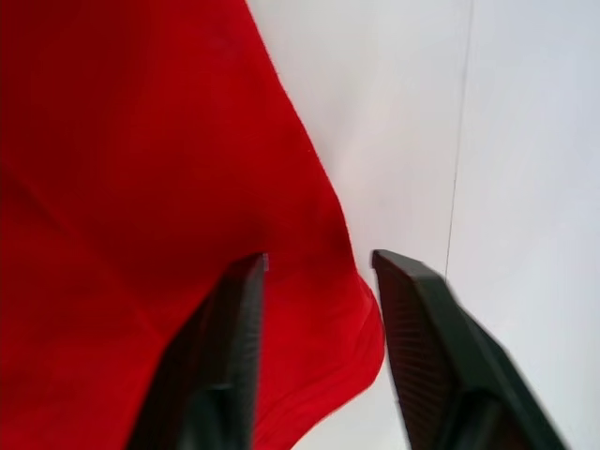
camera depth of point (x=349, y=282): 4 inches
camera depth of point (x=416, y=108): 5 inches
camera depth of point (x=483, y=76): 6 inches
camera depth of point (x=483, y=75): 6 inches
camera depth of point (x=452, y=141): 6 inches
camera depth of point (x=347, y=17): 4 inches
